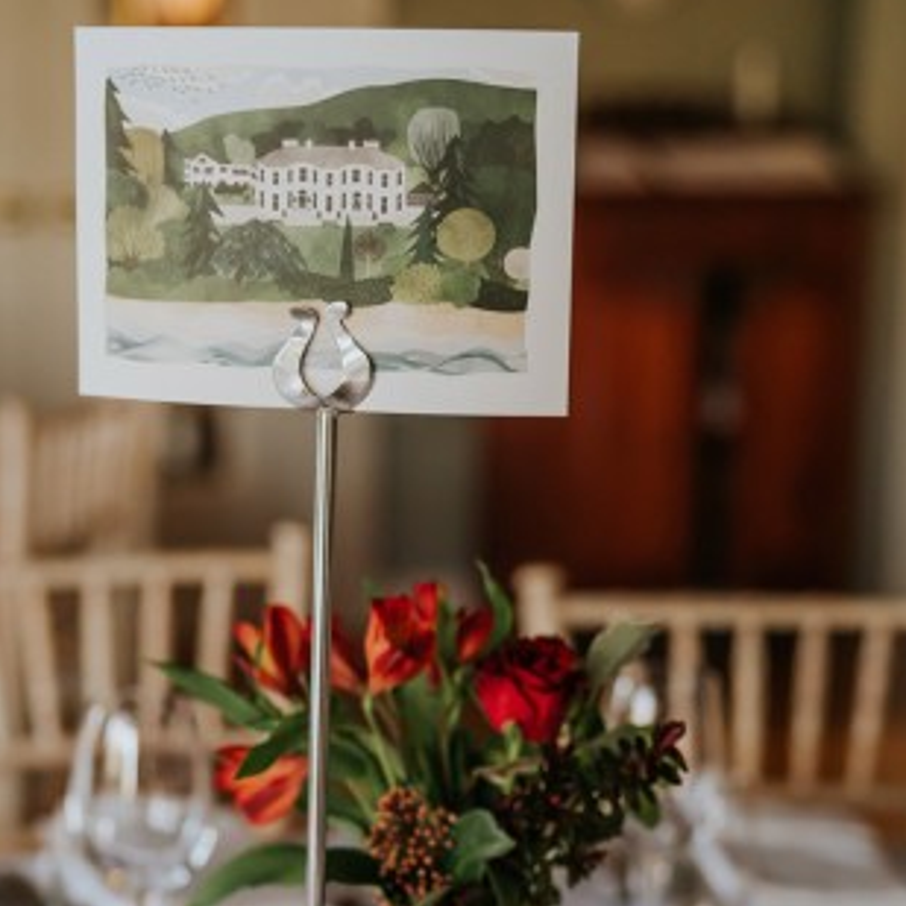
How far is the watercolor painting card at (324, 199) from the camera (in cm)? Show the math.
Opposite edges: (75, 221), (573, 221)
Real size ≈ 21.6 cm
Size in pixels = 573 - 75 = 498 px
Focal length ≈ 2280 px
Distance from the camera = focal length * real size / size in pixels = 2280 * 21.6 / 498 = 98.9 cm
